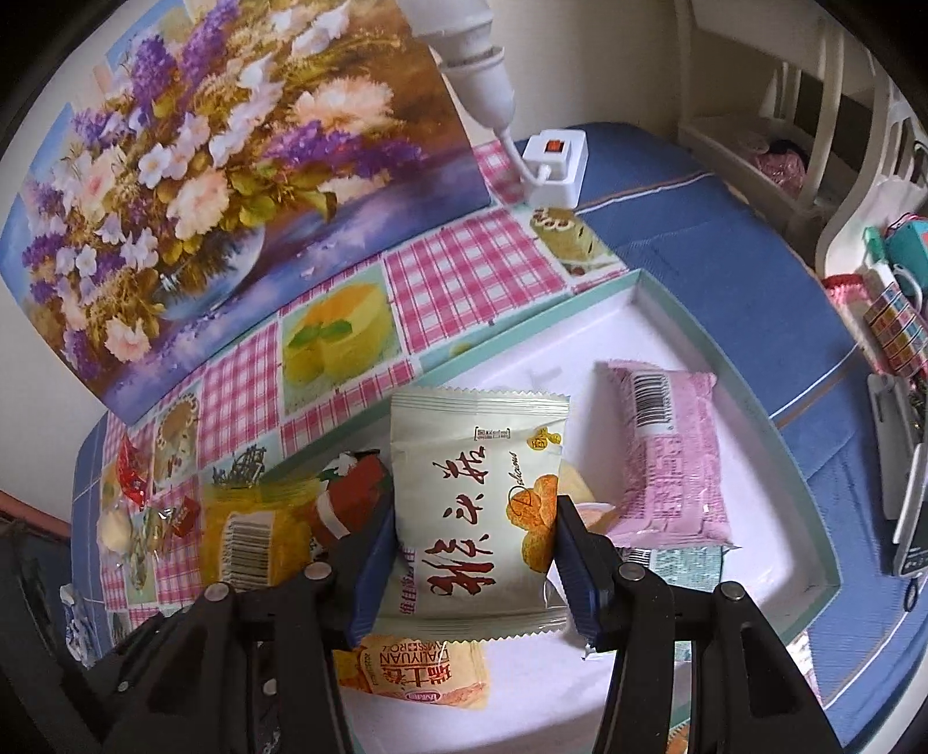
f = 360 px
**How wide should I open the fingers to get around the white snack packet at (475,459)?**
4.9 centimeters

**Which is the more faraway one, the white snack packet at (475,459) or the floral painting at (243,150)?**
The floral painting

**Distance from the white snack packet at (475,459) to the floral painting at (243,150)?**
31.2 centimeters

